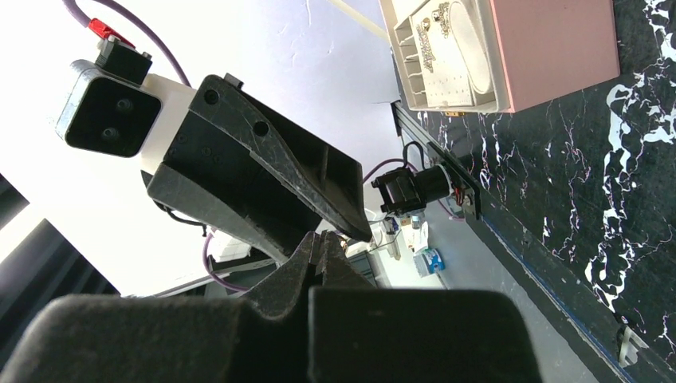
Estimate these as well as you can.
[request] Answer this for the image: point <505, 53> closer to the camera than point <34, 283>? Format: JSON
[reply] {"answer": true}
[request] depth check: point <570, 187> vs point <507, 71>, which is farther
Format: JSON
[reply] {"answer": "point <570, 187>"}
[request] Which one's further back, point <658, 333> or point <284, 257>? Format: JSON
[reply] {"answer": "point <658, 333>"}
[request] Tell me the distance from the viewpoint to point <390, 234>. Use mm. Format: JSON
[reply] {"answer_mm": 1655}
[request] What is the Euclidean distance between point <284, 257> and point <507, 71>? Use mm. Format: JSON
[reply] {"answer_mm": 185}
